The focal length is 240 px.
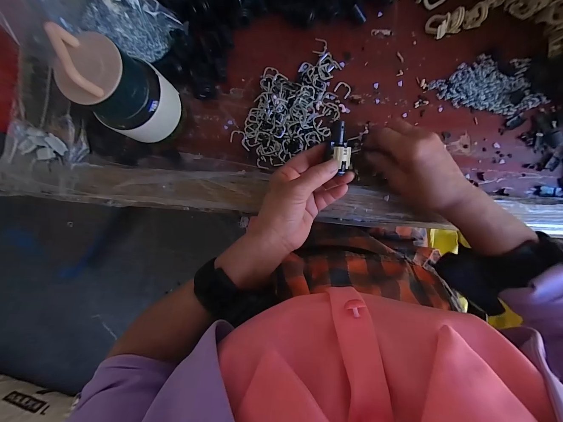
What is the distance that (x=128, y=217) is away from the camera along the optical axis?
1025 mm

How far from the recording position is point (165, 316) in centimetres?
24.2

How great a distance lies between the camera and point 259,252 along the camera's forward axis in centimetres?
22.9

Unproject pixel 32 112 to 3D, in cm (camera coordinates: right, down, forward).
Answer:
(-29.4, -11.7, 28.4)

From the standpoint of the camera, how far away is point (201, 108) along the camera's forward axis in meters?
0.312

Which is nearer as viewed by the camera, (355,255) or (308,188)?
(308,188)

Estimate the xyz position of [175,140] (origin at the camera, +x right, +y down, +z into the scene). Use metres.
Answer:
(-0.133, -0.089, 0.304)

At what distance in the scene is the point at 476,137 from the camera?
0.307 metres

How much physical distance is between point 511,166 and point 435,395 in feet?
1.067

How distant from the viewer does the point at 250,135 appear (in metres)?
0.307

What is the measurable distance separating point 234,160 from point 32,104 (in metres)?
0.239

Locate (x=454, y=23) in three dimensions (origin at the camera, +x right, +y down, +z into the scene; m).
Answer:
(0.216, -0.235, 0.301)

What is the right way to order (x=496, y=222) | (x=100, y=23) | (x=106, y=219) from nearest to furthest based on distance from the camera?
(x=496, y=222) < (x=100, y=23) < (x=106, y=219)

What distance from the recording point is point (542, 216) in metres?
0.288

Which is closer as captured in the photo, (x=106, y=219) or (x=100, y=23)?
(x=100, y=23)

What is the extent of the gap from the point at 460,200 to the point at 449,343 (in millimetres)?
149

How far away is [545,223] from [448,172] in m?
0.171

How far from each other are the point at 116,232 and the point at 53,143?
2.791ft

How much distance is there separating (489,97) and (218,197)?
14.14 inches

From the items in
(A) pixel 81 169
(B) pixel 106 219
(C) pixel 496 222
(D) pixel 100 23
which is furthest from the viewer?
(B) pixel 106 219

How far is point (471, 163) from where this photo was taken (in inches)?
12.05

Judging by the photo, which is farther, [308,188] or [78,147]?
[78,147]

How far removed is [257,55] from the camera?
31.1 cm
